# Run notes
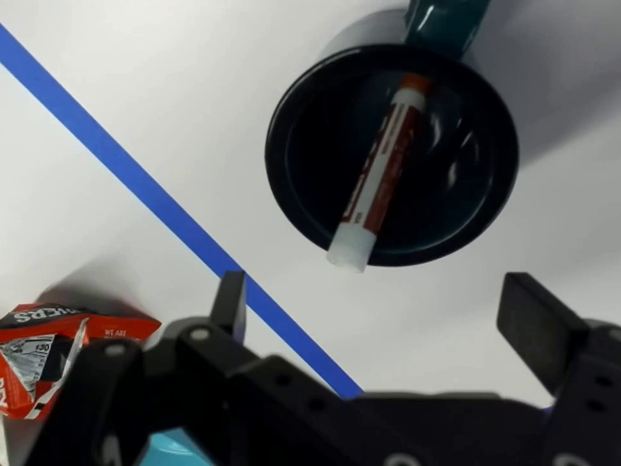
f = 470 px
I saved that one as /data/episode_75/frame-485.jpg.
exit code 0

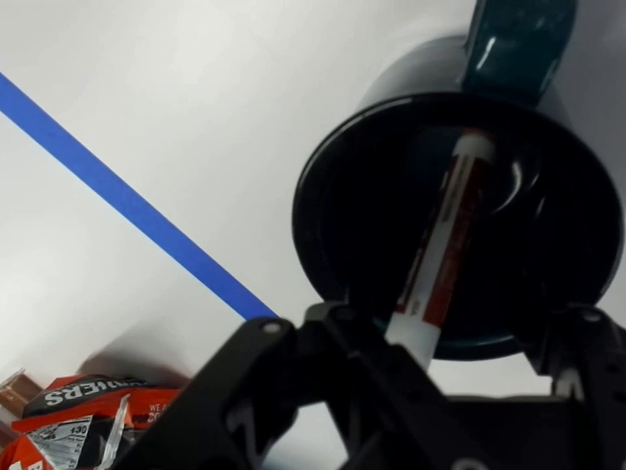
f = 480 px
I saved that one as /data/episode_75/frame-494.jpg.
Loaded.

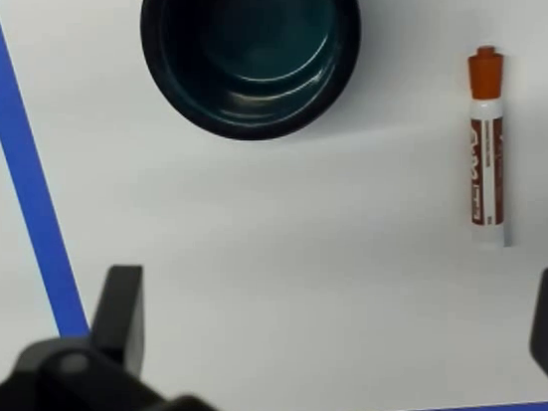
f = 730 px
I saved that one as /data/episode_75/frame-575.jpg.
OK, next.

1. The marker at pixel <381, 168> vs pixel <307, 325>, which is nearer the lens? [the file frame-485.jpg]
The marker at pixel <381, 168>.
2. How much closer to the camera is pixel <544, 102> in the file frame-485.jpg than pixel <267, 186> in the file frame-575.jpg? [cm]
20 centimetres.
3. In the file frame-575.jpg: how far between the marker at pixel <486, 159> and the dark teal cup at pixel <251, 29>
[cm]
16 centimetres.
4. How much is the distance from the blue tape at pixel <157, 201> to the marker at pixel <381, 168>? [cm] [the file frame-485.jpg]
20 centimetres.
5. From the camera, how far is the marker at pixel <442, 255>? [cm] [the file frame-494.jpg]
17 centimetres.
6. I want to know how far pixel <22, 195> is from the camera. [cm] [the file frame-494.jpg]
33 centimetres.
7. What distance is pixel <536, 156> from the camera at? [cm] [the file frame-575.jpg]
45 centimetres.
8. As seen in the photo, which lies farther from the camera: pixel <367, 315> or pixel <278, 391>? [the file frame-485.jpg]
Pixel <367, 315>.
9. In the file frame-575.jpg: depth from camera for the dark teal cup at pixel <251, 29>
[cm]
42 centimetres.
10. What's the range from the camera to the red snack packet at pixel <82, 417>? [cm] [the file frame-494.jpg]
36 centimetres.
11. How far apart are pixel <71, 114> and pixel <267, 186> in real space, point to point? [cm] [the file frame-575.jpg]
14 centimetres.
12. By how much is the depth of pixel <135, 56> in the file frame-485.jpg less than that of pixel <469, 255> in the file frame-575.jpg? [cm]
19 centimetres.
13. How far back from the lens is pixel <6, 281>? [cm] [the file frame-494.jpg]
39 centimetres.
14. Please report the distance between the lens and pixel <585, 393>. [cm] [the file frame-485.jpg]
9 centimetres.
